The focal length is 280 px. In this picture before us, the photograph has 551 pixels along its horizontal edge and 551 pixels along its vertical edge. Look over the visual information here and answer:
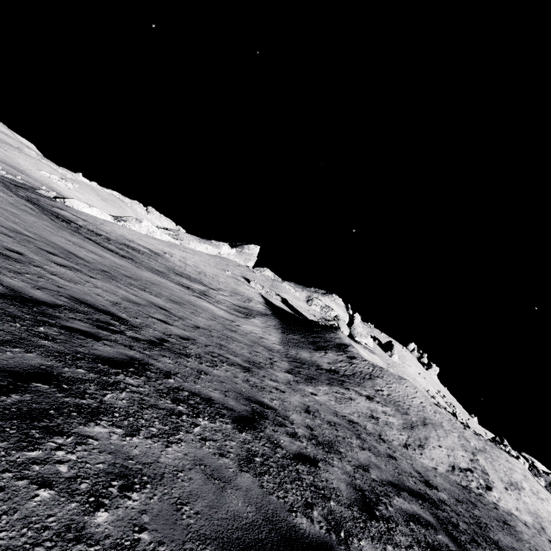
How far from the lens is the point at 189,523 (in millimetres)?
1948

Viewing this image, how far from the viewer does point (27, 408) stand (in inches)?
83.4

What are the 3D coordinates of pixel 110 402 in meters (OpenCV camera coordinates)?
(-1.70, 1.31, 2.84)

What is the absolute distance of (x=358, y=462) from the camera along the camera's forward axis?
6.18m

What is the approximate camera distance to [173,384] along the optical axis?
14.2 ft

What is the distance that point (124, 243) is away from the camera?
74.8ft

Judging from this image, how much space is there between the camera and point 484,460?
14.3 metres

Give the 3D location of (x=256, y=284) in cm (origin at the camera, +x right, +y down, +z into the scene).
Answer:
(-277, 129, 3938)

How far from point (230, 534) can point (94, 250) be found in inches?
566

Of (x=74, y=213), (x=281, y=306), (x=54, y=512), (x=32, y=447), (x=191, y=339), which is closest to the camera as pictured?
(x=54, y=512)

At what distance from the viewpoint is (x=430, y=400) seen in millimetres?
19906

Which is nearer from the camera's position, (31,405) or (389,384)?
(31,405)

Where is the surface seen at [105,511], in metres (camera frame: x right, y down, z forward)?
(-1.03, 1.44, 1.67)

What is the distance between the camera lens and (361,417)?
11320 mm

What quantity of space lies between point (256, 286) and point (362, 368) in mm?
22688

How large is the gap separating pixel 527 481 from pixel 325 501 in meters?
19.4

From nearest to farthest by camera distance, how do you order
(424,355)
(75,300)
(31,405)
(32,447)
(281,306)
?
(32,447) → (31,405) → (75,300) → (281,306) → (424,355)

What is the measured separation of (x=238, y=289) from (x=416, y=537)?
29.8 metres

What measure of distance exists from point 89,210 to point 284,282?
33.9 m

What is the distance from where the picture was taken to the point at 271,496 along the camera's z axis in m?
2.87

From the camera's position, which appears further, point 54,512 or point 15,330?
point 15,330

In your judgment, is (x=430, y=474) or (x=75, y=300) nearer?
(x=75, y=300)

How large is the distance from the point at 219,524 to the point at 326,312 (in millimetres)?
47616
